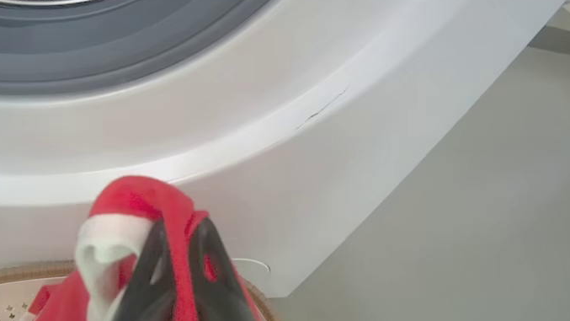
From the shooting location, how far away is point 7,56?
214 mm

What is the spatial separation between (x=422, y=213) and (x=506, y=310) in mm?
196

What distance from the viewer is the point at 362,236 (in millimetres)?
712

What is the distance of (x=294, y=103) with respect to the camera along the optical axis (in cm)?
29.0

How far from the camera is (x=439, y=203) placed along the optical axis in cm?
84.6

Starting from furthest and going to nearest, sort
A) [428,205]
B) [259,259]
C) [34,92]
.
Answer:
[428,205], [259,259], [34,92]

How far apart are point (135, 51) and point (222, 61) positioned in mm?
55

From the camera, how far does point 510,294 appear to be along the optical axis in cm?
75.0

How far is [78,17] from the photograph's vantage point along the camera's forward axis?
0.791ft

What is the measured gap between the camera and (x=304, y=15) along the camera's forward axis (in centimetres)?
24.9

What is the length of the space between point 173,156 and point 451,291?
0.571m

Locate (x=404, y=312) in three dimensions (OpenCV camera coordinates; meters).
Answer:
(0.172, 0.225, 0.640)

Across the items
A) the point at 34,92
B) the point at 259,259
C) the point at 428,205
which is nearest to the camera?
the point at 34,92

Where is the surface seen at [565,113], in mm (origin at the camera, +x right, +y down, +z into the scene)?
(752, -124, 1313)

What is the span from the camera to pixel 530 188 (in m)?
0.997

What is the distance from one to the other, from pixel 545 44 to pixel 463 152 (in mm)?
795

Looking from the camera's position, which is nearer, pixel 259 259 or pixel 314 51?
pixel 314 51

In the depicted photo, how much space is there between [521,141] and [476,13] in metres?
0.971

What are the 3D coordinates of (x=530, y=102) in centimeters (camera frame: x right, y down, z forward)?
(65.2, -15.2, 128.8)

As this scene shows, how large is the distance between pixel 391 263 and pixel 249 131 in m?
0.480

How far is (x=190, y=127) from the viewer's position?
0.284 m

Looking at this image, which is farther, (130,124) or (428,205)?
(428,205)

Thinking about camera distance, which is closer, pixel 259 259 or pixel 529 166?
pixel 259 259
